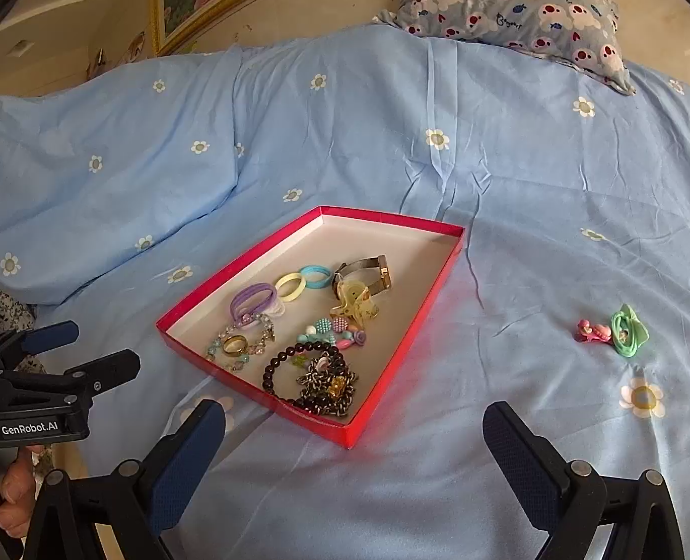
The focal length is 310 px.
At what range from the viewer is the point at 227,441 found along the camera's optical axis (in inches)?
6.88

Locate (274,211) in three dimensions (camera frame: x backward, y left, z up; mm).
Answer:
(-622, 145, 143)

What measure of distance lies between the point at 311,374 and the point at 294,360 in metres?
0.028

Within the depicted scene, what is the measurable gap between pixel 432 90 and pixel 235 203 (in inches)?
20.74

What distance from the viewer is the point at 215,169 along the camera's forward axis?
29.66 inches

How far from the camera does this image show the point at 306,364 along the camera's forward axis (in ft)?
0.749

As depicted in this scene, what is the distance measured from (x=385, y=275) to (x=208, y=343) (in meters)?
0.177

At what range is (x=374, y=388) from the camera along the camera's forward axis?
0.573ft

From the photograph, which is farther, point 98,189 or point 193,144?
point 193,144

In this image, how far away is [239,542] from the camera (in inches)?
4.30

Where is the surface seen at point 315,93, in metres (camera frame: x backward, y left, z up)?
(-0.645, 0.073, 0.450)

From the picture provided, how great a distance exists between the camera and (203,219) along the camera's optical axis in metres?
0.694

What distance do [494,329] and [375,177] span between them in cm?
43.3

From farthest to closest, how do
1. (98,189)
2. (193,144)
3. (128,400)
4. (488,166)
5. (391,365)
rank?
(193,144) → (98,189) → (488,166) → (128,400) → (391,365)

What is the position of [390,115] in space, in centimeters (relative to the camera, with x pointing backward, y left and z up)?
(-56.2, -8.9, 33.6)

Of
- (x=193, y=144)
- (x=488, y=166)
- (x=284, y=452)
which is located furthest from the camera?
(x=193, y=144)

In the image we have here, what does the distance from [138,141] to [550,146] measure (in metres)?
0.947

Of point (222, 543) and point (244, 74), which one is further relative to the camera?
point (244, 74)

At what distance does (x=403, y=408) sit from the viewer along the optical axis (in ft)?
0.605

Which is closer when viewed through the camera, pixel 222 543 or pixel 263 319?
pixel 222 543

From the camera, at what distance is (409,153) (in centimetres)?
55.8

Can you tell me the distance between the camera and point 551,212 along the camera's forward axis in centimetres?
42.4

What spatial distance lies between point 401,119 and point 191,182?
1.727 feet
